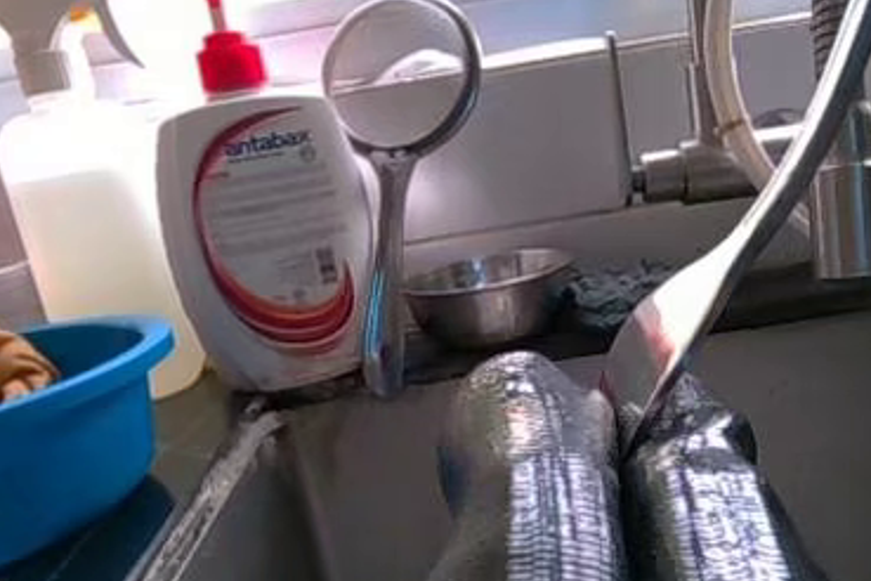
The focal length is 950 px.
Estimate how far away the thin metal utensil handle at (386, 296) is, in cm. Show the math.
Real size ≈ 11.4 cm
Edges: (381, 395), (394, 152)
Size in the image = √((394 − 381)² + (395 − 152)²) = 243 px
Depth = focal length × real size ÷ size in the image = 950 × 11.4 ÷ 243 = 44.6 cm
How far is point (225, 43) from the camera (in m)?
0.417
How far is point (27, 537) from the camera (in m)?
0.294
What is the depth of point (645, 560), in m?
0.069
